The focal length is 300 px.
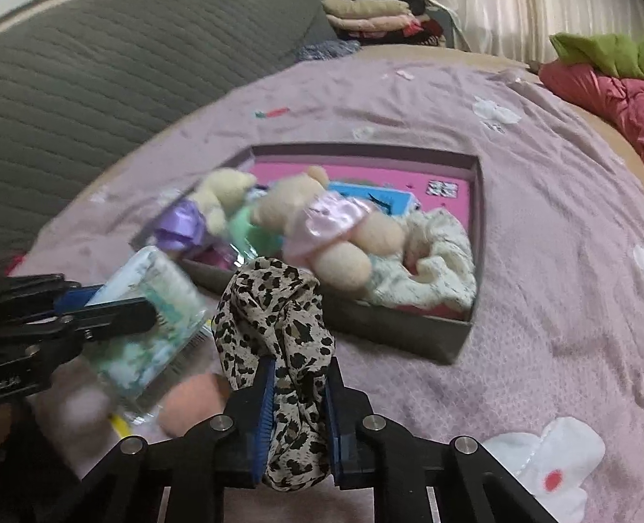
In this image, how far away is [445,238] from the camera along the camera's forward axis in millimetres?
180

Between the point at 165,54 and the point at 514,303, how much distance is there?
982 millimetres

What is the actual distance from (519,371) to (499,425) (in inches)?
1.52

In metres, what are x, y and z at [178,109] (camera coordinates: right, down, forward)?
(-0.407, -0.457, 0.718)

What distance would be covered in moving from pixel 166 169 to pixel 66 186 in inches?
12.53

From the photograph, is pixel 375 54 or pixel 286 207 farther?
pixel 375 54

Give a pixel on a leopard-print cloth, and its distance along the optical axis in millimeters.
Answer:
[282, 314], 119 millimeters

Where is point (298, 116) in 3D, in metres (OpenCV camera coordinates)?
(-0.039, -0.268, 0.503)

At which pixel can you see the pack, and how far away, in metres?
(169, 340), 0.146 metres

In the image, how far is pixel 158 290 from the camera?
14.2cm

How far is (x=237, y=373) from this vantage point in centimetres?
11.7

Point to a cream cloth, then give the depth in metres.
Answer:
(436, 261), 0.160 metres

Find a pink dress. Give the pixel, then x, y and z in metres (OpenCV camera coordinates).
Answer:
[325, 227], at (0.002, -0.017, 0.151)

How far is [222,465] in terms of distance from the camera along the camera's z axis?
0.195 feet

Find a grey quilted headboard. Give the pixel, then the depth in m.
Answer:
(88, 77), 0.457 m

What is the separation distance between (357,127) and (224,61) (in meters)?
0.744

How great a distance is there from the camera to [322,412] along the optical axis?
94 mm

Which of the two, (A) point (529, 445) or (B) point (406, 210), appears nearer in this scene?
(A) point (529, 445)

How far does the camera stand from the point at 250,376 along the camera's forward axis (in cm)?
11.5

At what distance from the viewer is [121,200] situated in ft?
1.266

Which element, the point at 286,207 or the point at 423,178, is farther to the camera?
the point at 423,178

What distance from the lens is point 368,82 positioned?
594 millimetres
